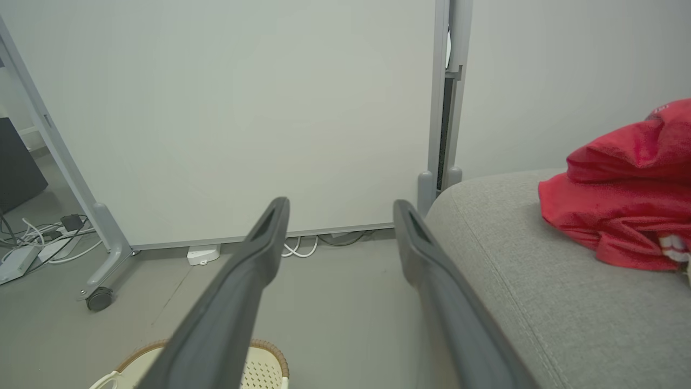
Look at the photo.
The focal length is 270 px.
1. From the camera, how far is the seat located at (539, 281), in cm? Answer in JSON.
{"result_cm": 24.9}
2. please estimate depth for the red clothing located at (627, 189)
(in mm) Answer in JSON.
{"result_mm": 228}
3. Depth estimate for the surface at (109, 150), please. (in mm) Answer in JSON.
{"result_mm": 674}
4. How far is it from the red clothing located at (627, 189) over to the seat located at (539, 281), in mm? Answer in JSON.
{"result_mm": 114}
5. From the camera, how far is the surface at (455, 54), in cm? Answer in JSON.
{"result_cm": 58.9}
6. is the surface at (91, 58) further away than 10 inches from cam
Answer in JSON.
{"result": true}
